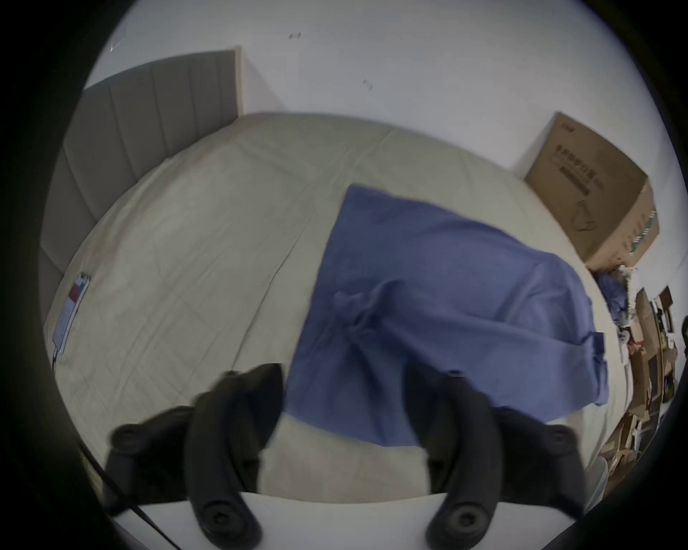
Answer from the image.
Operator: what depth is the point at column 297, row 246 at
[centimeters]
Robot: Roughly 23.6 centimeters.
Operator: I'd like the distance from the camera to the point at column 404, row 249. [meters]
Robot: Depth: 0.256 meters.
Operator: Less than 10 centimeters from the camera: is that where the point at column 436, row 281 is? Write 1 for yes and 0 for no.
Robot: 0
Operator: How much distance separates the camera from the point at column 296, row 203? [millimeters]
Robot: I'd estimate 284 millimeters.
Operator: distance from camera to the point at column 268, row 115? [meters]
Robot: 0.660 meters or so.
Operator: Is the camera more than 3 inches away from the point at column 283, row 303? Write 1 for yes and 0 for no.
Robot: 1
